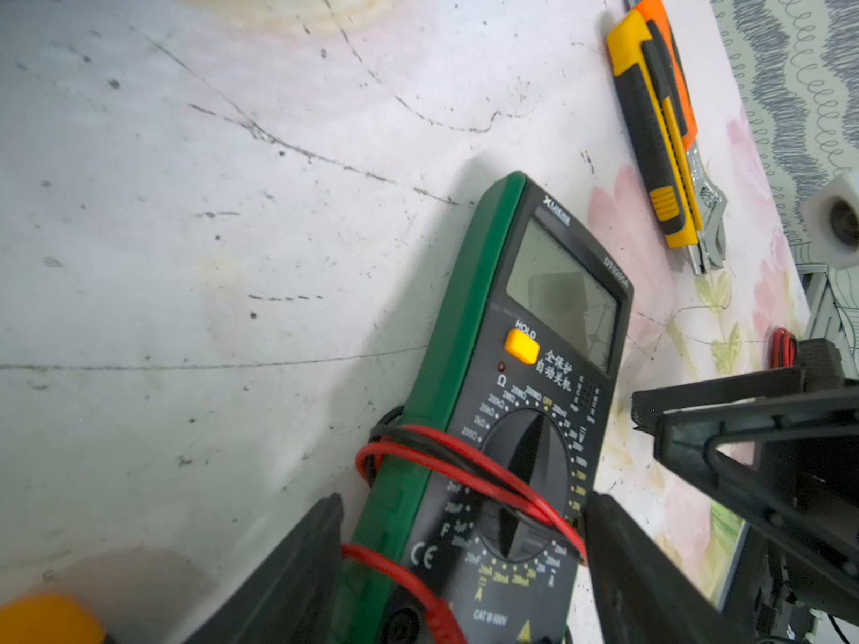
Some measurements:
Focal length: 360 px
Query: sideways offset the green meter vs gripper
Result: Should be 0.016 m to the right.
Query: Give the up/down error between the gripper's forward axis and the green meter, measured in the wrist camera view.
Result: A correction of 0.011 m up.
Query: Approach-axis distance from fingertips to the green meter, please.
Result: Still 0.037 m.
